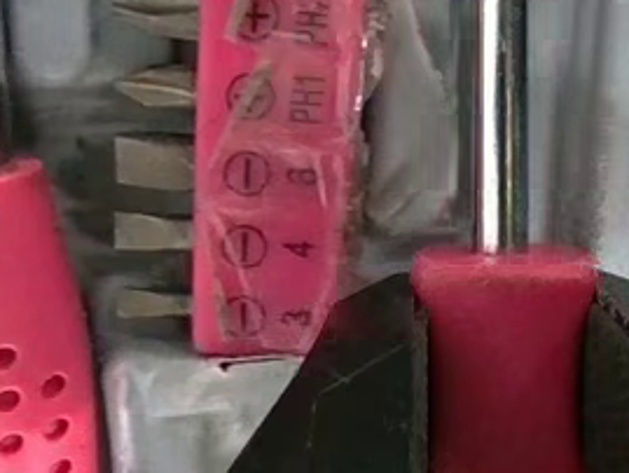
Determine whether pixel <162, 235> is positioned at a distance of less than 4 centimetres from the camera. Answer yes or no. no
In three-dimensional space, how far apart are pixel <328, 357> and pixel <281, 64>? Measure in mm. 30
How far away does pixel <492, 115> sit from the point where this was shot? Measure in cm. 9.4
